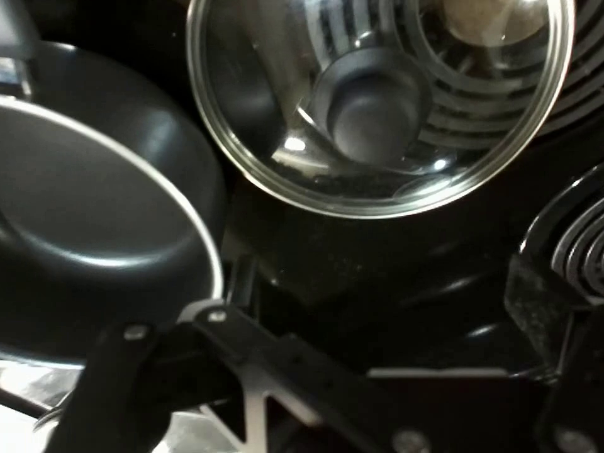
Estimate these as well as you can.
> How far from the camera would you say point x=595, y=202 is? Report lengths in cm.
approx. 30.3cm
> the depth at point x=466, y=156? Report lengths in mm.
approx. 282mm
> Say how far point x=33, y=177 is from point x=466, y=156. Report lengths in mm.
approx. 278mm
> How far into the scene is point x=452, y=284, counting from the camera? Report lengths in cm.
approx. 37.4cm
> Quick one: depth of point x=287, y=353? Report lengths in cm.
approx. 9.3cm
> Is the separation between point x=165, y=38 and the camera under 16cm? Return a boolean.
false
